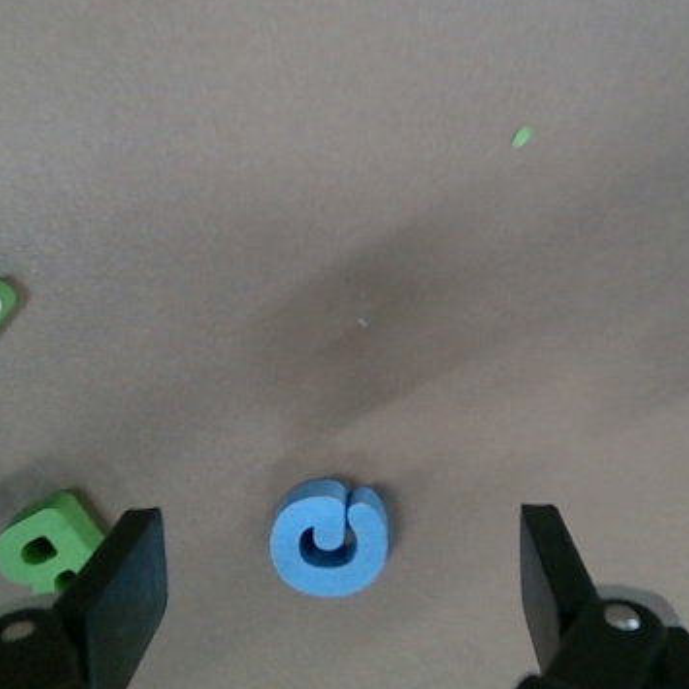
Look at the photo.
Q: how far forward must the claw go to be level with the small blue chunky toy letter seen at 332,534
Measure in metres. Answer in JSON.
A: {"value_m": 0.031}
